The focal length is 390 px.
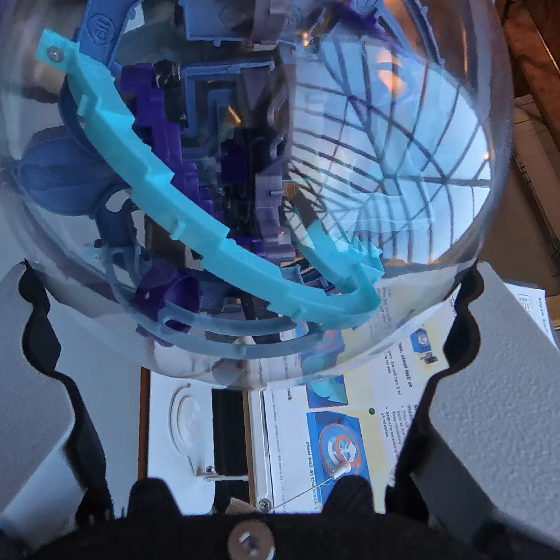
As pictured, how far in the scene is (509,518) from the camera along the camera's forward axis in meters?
0.060

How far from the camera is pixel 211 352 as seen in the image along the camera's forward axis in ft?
0.344

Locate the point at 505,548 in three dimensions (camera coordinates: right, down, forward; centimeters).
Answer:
(3.0, 3.7, 5.7)

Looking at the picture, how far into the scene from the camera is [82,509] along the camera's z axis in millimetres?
174

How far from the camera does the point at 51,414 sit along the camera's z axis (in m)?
0.069

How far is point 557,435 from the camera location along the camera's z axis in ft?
0.234

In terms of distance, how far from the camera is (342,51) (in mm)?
88

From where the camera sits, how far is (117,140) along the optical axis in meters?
0.076

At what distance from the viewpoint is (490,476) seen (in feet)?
0.212

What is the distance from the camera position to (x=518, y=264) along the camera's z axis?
4422 millimetres
